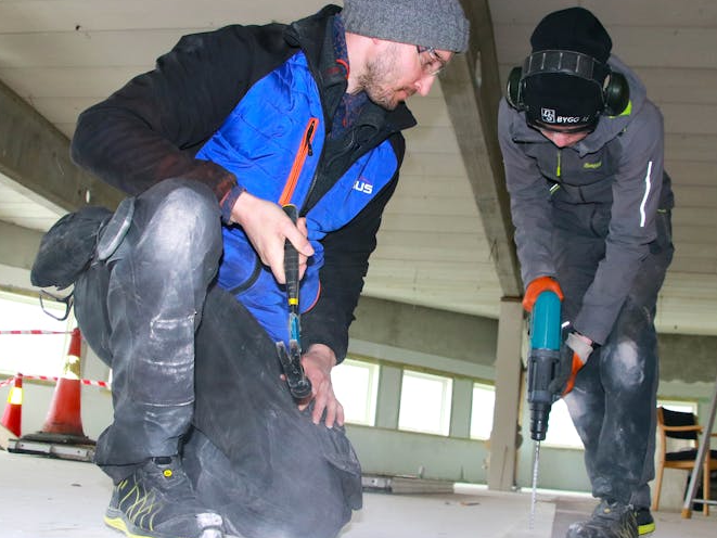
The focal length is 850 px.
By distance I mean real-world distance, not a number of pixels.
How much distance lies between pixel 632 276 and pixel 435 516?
1.29 metres

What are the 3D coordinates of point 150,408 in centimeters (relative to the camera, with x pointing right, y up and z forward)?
(-32, -22, 135)

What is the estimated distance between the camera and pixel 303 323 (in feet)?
6.18

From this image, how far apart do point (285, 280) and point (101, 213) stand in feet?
1.33

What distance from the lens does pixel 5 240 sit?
10.4 meters

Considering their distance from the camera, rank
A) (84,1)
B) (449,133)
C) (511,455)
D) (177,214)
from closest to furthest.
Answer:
(177,214), (84,1), (449,133), (511,455)

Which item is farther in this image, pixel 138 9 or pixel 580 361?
pixel 138 9

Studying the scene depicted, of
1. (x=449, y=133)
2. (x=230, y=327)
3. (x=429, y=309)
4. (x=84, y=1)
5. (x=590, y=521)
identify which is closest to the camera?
(x=230, y=327)

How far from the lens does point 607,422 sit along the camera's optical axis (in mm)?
2124

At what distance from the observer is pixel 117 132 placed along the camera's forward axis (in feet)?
4.49

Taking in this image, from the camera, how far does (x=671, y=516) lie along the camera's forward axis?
4984 millimetres

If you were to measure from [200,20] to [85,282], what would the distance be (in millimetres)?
3797

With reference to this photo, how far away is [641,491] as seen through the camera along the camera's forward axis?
7.04ft

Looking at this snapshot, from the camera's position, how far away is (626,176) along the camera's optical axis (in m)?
2.09

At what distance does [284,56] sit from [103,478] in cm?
233

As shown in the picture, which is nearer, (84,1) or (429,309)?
(84,1)

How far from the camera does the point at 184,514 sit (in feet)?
4.33

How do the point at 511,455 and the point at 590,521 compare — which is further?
the point at 511,455

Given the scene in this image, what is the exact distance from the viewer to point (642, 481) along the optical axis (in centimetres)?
209

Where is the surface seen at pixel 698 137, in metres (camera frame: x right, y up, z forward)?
(2.45, 0.95, 6.00)

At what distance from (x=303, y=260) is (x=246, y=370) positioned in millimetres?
368

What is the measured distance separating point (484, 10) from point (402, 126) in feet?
9.75

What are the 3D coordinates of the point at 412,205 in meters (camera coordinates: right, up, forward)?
(0.53, 0.62, 8.29)
